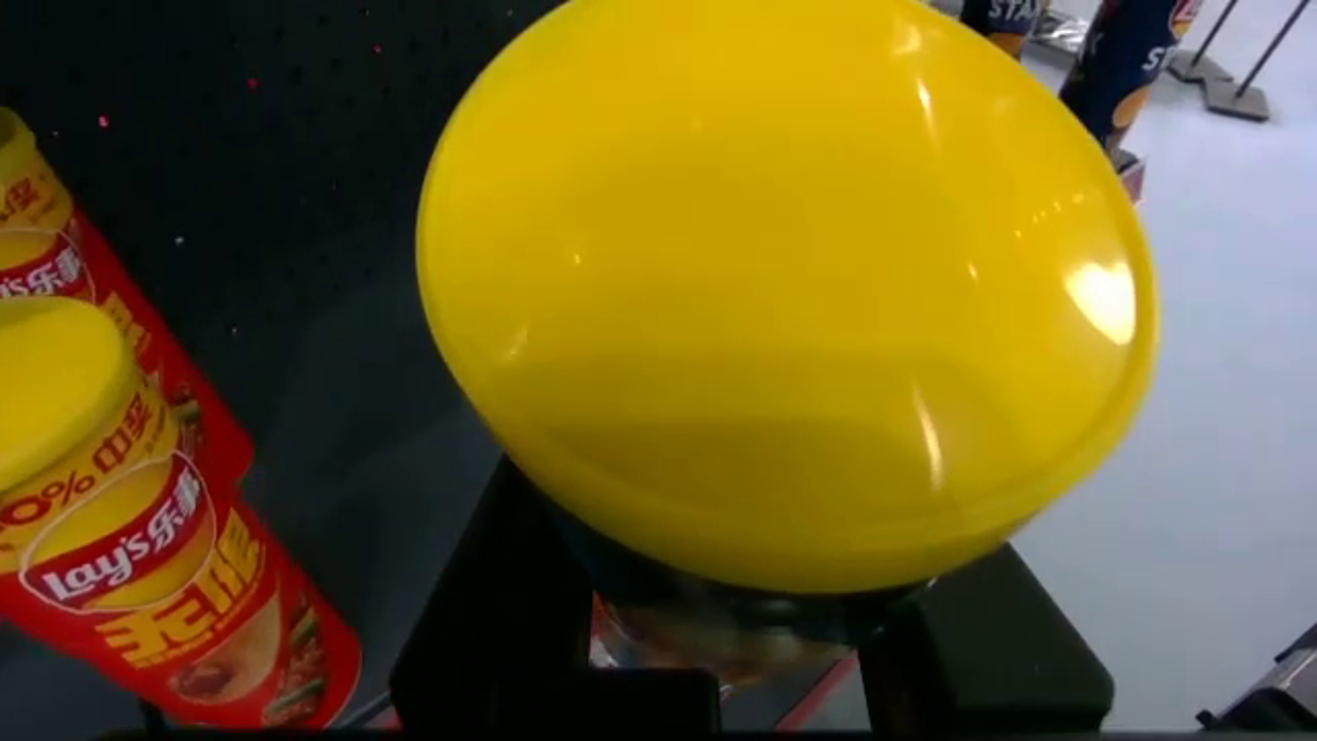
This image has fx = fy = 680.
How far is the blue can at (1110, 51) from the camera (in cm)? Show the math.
Real size ≈ 6.5 cm
Edge pixels: (1086, 37), (1156, 77)
Size in pixels = √((1156 − 1086)² + (77 − 37)²) = 81 px
Distance = focal length × real size / size in pixels = 680 × 6.5 / 81 = 54.6 cm
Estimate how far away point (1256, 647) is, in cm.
50.4
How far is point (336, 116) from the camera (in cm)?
43.9
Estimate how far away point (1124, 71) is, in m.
0.55
